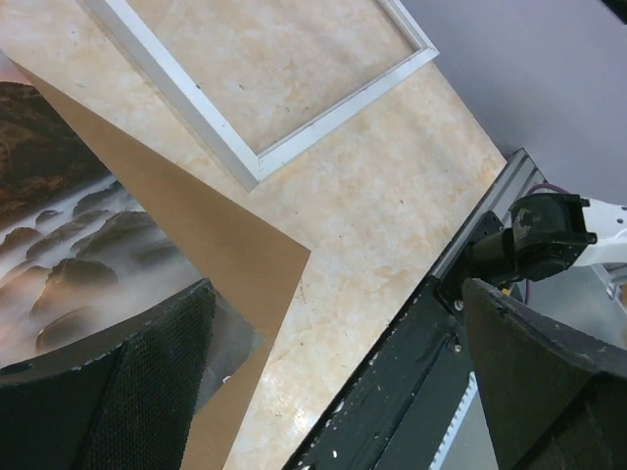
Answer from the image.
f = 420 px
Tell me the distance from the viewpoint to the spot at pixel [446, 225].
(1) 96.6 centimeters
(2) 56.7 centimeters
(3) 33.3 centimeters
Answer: (2)
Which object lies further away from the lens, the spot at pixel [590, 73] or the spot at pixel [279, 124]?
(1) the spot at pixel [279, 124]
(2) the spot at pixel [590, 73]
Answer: (2)
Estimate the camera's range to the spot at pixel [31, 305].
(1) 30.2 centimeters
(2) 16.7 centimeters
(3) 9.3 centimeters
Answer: (1)
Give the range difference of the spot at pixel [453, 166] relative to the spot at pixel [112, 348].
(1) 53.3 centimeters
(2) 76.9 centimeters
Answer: (1)
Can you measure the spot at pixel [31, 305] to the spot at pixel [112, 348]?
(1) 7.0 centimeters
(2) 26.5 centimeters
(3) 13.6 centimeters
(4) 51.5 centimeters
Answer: (2)
